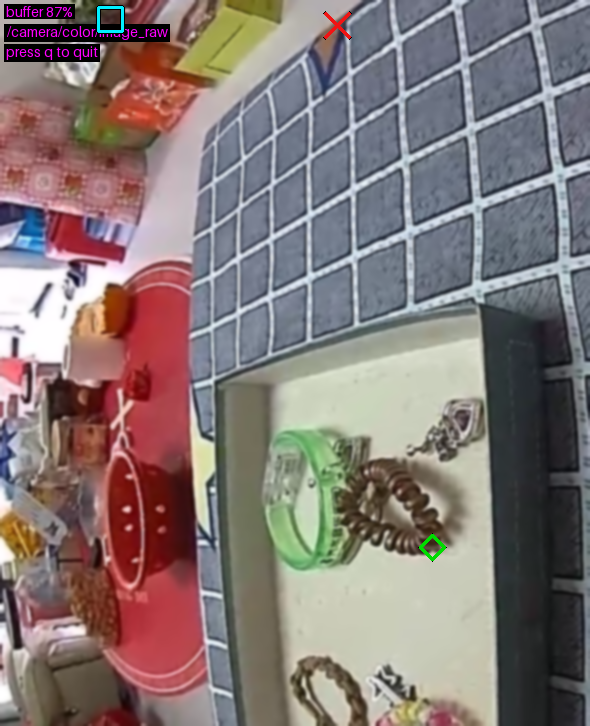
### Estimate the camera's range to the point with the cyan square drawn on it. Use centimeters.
212.6 cm

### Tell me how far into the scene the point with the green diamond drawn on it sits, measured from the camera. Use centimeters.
26.2 cm

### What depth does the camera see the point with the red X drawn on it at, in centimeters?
37.2 cm

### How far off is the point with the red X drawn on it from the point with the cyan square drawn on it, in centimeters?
219.9 cm

